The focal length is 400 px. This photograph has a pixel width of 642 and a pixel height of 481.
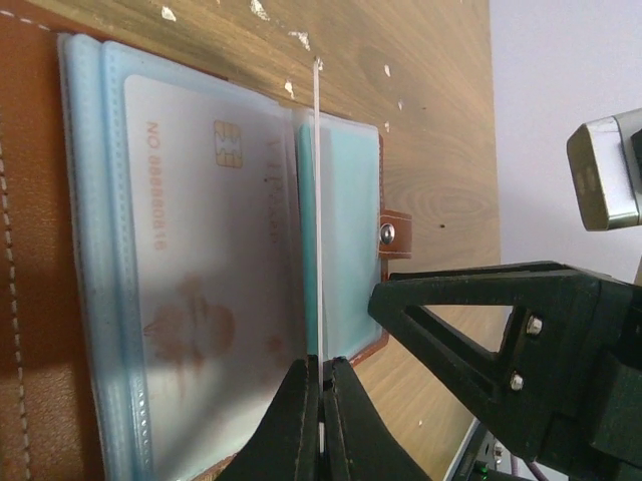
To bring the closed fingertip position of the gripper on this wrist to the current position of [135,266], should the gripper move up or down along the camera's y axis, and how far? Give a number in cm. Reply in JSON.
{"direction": "up", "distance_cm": 3.0}

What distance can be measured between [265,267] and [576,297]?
9.6 cm

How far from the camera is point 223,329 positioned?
97 millimetres

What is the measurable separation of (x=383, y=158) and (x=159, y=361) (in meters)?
0.16

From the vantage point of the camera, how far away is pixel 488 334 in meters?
0.42

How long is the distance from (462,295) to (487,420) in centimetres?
4.5

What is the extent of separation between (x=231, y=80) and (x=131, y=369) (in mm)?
83

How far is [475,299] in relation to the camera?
14.2 cm

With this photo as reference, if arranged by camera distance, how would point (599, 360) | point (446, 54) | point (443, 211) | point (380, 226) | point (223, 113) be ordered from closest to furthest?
point (223, 113) → point (599, 360) → point (380, 226) → point (443, 211) → point (446, 54)

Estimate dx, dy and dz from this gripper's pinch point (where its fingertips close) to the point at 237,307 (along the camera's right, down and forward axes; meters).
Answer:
(-0.022, -0.018, 0.006)

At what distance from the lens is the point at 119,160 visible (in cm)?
7.7

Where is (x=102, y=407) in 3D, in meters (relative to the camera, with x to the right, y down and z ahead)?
(-0.041, 0.031, 0.074)

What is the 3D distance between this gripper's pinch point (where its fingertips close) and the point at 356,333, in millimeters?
63

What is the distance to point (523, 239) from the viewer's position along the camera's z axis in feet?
1.74

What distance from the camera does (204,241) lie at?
3.63 inches

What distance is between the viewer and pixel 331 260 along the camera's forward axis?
5.49 inches

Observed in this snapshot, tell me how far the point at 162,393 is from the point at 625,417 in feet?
0.43

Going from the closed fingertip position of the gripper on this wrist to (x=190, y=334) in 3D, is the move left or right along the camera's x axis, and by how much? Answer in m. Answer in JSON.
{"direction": "left", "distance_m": 0.030}

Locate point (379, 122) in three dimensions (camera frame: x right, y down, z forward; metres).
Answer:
(0.031, -0.063, 0.203)

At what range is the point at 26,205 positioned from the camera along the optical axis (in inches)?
2.70

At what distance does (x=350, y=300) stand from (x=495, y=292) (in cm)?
5.2

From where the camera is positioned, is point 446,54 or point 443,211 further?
point 446,54

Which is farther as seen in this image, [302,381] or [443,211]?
[443,211]

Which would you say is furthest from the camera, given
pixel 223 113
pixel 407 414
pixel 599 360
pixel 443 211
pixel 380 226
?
pixel 443 211

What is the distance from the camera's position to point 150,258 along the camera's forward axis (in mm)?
81

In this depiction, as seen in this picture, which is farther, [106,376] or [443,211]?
[443,211]

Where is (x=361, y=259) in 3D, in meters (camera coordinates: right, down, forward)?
(0.017, 0.006, 0.160)
